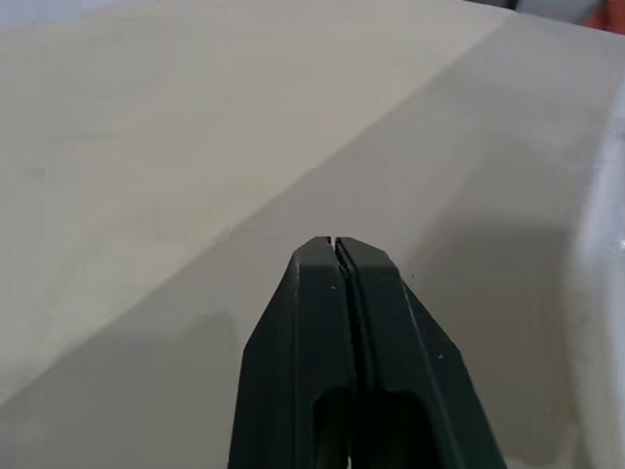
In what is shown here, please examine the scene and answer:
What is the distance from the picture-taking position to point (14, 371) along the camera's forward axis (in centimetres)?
16.4

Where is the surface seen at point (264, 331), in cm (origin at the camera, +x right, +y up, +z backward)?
(-0.7, -1.5, -7.0)

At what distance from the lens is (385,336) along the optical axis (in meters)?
0.064

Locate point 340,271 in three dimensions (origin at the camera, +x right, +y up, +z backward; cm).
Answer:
(0.5, -0.6, -7.6)

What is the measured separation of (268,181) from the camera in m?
0.272

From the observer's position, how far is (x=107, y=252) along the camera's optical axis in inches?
8.49

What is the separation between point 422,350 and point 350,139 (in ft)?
0.871

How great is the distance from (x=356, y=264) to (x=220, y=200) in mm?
190

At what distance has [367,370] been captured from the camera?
2.41 inches

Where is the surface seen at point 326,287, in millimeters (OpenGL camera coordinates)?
(2, -8, -71)

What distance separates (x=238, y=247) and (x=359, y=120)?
161 mm

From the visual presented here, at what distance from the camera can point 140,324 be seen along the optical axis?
7.34 inches

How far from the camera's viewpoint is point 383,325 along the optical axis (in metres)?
0.065

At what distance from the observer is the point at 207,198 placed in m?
0.255

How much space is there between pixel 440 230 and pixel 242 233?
4.17 inches

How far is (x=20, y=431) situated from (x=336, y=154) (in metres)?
0.223

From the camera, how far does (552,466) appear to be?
0.143 metres

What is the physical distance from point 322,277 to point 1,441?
141 millimetres
